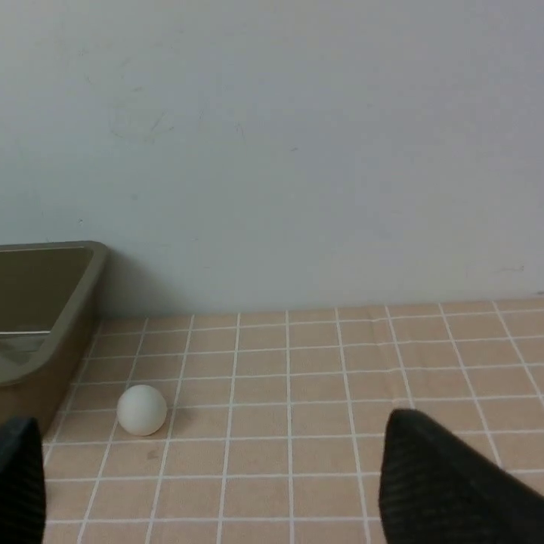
Operator: Ignore everything else; how wide is the table tennis ball seen at (141, 406) (millimetres)? A rough figure will do.
Robot: Around 38 millimeters
